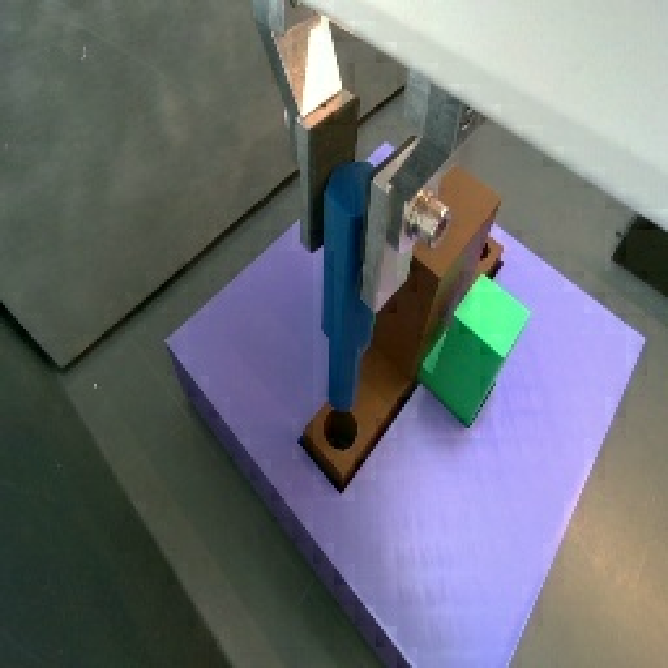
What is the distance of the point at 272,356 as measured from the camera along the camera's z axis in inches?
10.22

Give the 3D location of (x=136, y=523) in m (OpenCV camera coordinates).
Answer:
(-0.119, 0.088, 0.256)

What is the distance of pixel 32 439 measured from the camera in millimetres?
217

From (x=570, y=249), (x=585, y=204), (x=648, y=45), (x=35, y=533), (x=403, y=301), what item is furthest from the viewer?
(x=585, y=204)

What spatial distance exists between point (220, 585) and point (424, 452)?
138mm

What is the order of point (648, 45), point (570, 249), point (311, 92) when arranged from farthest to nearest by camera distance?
point (570, 249)
point (311, 92)
point (648, 45)

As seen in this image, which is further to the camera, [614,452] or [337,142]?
[614,452]

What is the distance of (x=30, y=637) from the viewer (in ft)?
0.435

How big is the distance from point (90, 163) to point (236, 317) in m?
0.154

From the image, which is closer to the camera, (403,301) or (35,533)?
(35,533)

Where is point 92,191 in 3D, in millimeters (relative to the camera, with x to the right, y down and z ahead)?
(-179, -83, 311)

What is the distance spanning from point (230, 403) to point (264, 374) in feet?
0.080

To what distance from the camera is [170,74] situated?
1.113ft

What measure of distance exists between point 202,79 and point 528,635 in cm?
39.6

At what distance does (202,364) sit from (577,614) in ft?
0.848

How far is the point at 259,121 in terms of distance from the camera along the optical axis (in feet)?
1.273

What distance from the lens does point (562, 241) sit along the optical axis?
1.288 ft

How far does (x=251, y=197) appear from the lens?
1.271 ft

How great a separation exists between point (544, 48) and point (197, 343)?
9.24 inches

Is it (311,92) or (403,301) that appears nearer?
(311,92)

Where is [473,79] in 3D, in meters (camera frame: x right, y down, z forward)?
(0.025, -0.032, 0.068)

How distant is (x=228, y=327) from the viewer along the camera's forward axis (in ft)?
0.878

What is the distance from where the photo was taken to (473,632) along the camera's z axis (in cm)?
19.4
